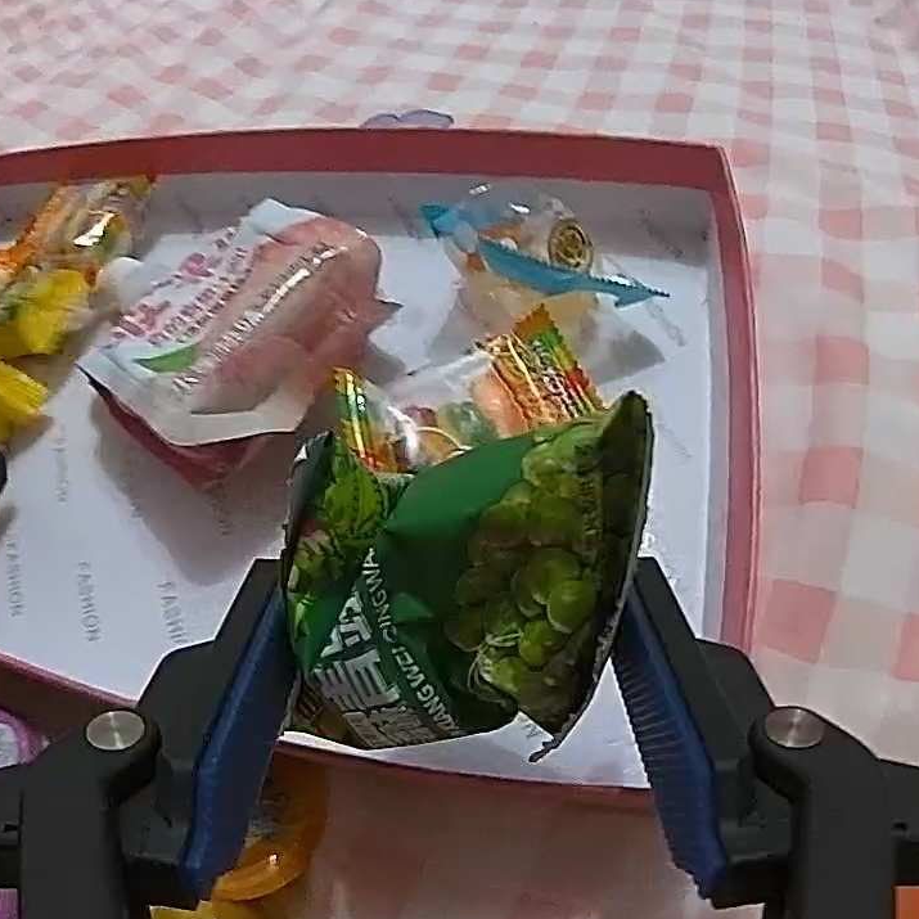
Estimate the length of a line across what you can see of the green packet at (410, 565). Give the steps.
Physical span ≈ 4.6 cm
Edges: (287, 559), (629, 577)
Apparent span = √((629 - 287)² + (577 - 559)²) = 342 px
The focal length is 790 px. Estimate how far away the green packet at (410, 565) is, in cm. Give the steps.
Distance = focal length · physical span / apparent span = 790 · 4.6 / 342 = 10.6 cm
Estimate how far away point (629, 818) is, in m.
0.135
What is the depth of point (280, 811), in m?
0.139
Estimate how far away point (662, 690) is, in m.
0.083
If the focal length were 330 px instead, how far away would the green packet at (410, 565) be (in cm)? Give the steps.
Distance = focal length · physical span / apparent span = 330 · 4.6 / 342 = 4.4 cm
